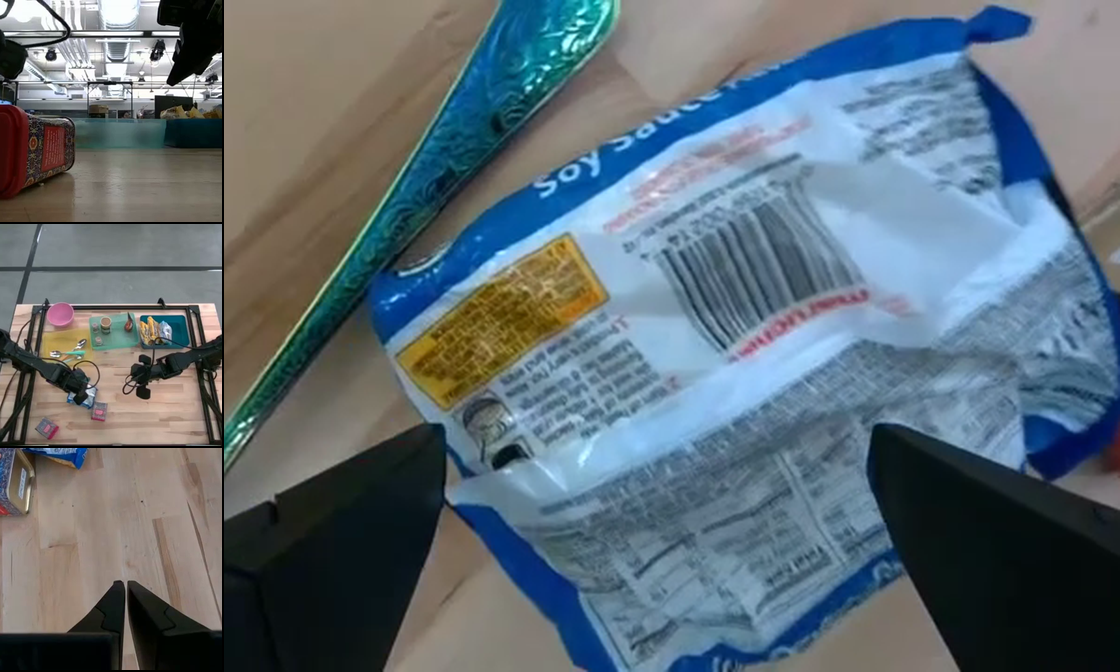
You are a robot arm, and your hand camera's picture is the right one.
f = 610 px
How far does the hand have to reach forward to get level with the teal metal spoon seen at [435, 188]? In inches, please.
0.9 in.
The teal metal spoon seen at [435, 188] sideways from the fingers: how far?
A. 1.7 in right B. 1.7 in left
B. 1.7 in left
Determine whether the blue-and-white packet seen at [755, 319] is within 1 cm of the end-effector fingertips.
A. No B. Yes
A. No
